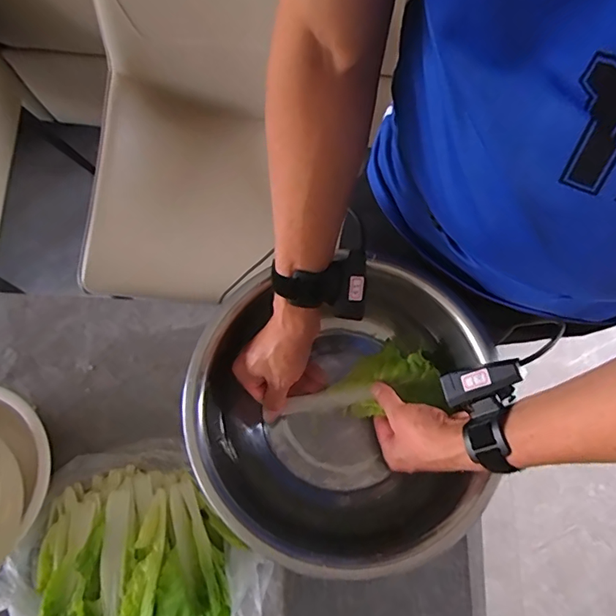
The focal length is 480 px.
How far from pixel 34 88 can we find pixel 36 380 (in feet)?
3.444

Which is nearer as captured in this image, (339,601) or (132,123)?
(339,601)

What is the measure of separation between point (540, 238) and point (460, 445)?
189mm

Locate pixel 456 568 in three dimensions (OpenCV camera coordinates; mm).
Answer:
(166, 290, 536)

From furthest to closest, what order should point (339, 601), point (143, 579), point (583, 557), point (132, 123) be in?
point (583, 557), point (132, 123), point (339, 601), point (143, 579)

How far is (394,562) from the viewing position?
443 millimetres

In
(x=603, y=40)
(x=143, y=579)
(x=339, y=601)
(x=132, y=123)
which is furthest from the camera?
(x=132, y=123)

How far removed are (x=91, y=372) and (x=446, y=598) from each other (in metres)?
0.485

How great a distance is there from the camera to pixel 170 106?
94.7 cm

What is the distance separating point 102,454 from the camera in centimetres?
55.9

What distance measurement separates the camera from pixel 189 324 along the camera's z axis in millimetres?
612

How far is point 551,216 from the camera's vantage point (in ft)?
1.026

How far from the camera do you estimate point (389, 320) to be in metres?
0.595

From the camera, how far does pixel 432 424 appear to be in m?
0.451

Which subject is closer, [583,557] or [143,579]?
[143,579]

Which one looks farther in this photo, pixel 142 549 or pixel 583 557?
pixel 583 557

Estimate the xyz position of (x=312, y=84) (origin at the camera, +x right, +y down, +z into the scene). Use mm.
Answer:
(3, -168, 362)

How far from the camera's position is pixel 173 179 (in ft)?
3.192

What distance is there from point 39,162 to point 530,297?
1504mm

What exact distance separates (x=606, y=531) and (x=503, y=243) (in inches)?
46.45

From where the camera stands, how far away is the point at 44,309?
2.027 ft

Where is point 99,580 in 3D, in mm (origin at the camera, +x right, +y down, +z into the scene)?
(-204, 266, 470)

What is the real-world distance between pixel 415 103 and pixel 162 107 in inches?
27.87
